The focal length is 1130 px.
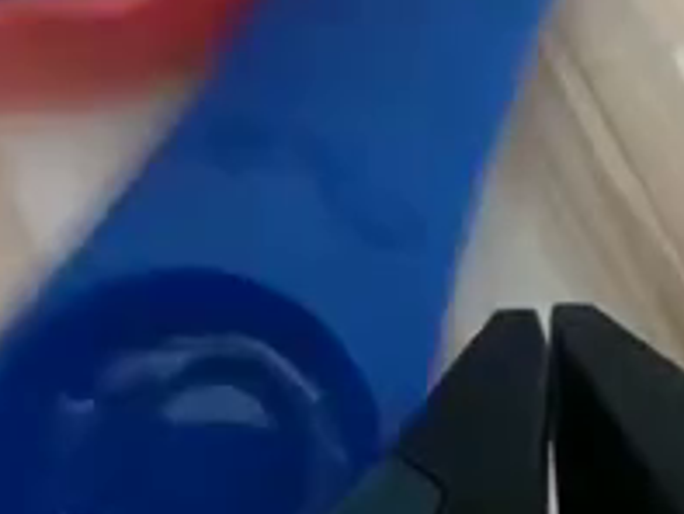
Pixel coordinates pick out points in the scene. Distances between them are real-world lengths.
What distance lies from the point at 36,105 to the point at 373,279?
2.26 inches

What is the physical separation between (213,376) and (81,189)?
0.113 ft

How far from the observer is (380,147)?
136 millimetres

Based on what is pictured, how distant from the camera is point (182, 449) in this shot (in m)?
0.14

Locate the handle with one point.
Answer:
(366, 331)

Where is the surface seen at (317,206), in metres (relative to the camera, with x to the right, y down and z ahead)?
(-0.003, -0.006, 0.134)

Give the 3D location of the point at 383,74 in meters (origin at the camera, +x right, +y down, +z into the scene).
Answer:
(0.005, -0.023, 0.138)

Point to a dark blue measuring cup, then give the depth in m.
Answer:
[168,435], 0.141 m

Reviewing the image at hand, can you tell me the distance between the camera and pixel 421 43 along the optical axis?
13.9 cm

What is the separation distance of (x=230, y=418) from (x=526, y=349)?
5.6cm

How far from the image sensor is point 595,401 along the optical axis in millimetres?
83

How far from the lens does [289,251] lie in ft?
0.43

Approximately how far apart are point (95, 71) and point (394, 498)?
0.10 meters

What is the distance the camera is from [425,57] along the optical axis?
5.47 inches

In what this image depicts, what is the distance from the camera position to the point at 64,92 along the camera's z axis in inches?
6.15

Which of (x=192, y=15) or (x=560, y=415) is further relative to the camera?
(x=192, y=15)

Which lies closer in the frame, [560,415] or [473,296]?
[560,415]

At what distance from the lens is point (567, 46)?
149 mm
